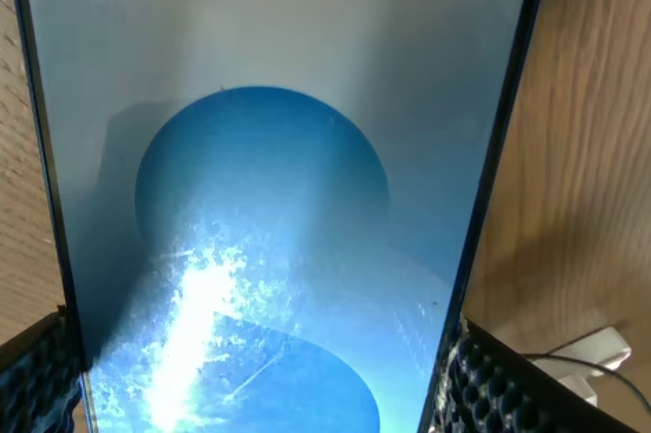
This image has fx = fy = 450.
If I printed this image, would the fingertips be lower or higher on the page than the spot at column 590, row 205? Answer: lower
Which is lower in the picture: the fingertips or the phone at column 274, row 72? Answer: the fingertips
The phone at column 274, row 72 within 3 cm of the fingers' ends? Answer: no
